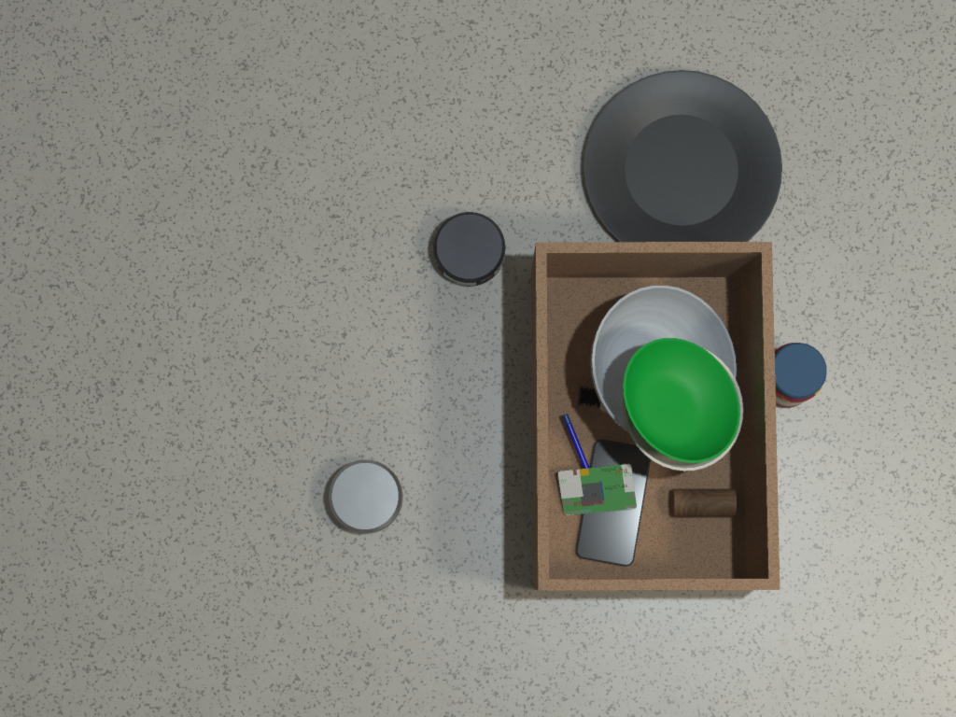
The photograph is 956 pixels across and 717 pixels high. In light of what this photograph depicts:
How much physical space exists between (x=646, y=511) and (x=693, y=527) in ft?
0.189

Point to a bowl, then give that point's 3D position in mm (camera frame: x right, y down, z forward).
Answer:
(681, 400), at (226, 47, 2007)

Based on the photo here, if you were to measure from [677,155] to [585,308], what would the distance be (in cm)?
21.6

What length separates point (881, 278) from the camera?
2.148 m

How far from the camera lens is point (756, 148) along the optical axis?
7.069ft

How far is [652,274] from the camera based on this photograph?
2.120 m

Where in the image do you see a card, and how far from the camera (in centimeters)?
(597, 489), 209.5 centimeters

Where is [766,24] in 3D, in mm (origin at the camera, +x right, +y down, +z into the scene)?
(351, -405, 2186)

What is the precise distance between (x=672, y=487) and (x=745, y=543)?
4.20 inches

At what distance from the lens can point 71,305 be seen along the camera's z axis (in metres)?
2.146

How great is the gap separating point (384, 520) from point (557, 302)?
13.06 inches

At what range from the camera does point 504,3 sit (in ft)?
7.184

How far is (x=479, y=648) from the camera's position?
2.096m

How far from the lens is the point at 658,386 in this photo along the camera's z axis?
6.567 feet

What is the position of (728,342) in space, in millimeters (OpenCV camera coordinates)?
(287, -19, 2060)

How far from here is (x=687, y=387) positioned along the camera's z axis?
201.6 centimetres

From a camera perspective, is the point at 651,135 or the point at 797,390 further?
the point at 651,135

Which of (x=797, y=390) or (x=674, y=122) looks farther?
(x=674, y=122)
